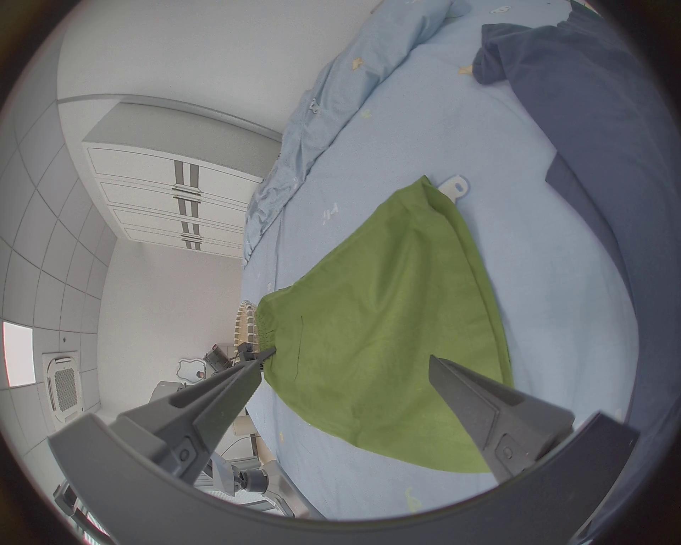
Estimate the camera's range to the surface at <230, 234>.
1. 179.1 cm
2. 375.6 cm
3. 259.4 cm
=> 1.
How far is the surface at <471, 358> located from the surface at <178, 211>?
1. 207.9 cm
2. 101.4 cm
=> 1.
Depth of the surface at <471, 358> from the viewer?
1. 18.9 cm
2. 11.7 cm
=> 2.
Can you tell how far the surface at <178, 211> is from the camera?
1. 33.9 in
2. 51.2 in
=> 2.
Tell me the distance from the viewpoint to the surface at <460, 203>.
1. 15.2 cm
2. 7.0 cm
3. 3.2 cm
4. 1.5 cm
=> 1.
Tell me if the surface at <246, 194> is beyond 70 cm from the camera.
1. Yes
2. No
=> 1.
